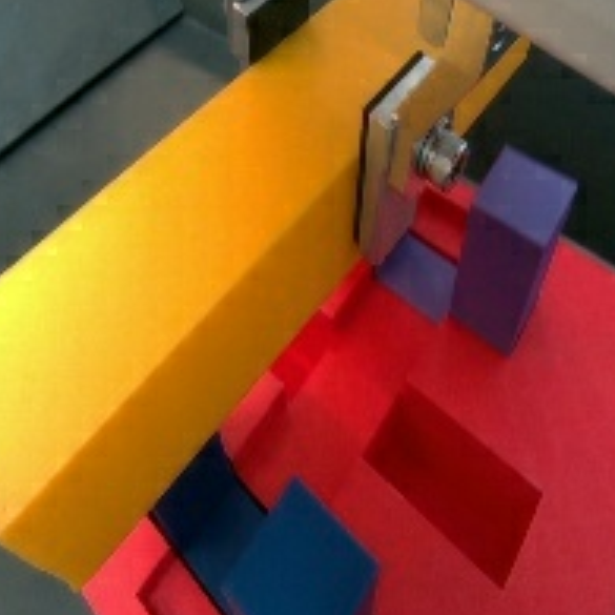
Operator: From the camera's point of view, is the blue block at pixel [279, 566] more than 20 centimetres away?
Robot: no
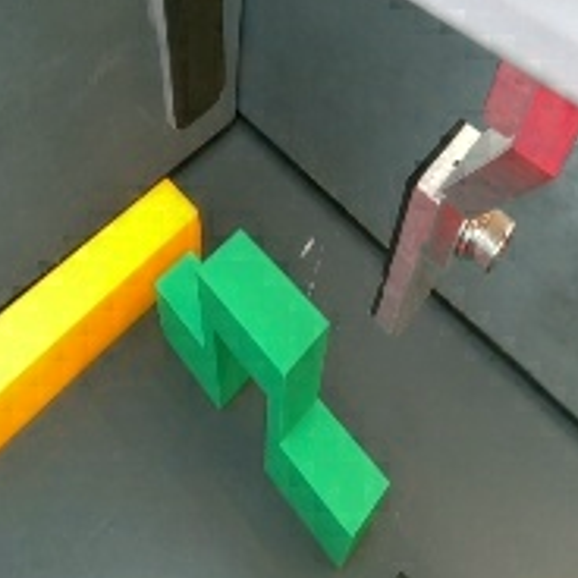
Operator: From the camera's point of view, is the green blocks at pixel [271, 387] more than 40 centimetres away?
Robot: no
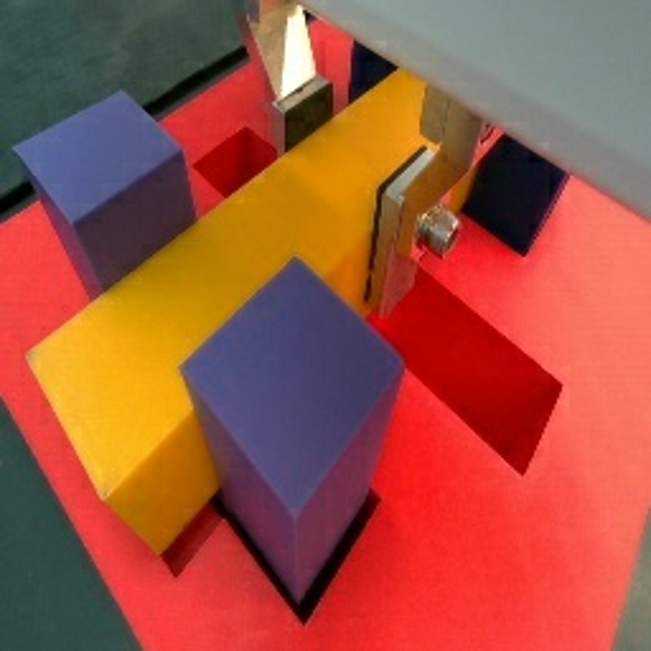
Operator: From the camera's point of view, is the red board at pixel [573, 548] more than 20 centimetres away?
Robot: no
